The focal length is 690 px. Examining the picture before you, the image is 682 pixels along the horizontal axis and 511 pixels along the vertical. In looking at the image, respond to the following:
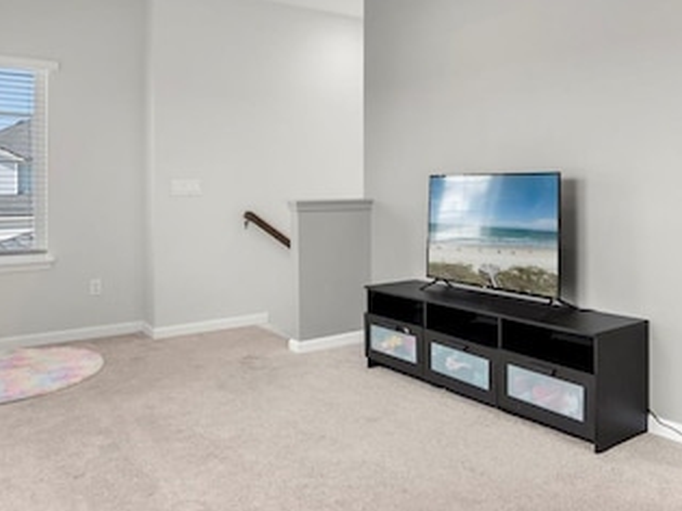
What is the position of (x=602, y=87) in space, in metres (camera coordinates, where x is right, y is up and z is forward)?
(1.26, 0.81, 3.12)

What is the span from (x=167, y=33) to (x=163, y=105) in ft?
1.80

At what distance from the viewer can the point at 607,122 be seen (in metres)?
3.12

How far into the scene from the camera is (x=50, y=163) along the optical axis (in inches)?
213

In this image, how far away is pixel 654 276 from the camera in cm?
295

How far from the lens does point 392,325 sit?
4.13m

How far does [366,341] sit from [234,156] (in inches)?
87.7

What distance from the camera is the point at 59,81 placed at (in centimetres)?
539

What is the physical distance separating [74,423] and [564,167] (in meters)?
2.67

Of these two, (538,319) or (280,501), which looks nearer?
(280,501)

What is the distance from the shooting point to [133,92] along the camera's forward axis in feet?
18.4

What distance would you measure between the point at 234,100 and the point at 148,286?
5.25 feet

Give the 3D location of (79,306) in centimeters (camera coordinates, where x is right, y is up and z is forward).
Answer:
(-187, -34, 560)

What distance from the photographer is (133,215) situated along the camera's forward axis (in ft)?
18.8

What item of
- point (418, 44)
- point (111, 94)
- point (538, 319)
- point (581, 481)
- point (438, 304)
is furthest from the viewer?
point (111, 94)

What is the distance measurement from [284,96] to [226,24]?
2.45ft

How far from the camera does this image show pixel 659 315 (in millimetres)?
2946

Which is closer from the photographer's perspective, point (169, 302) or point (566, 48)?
point (566, 48)

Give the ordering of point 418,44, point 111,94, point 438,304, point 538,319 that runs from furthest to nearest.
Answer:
point 111,94 > point 418,44 > point 438,304 > point 538,319

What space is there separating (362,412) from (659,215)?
172 cm

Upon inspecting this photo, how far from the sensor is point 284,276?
243 inches

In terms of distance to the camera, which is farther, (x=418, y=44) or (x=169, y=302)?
(x=169, y=302)

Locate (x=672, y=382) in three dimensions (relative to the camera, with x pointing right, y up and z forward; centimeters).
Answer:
(145, -56, 291)
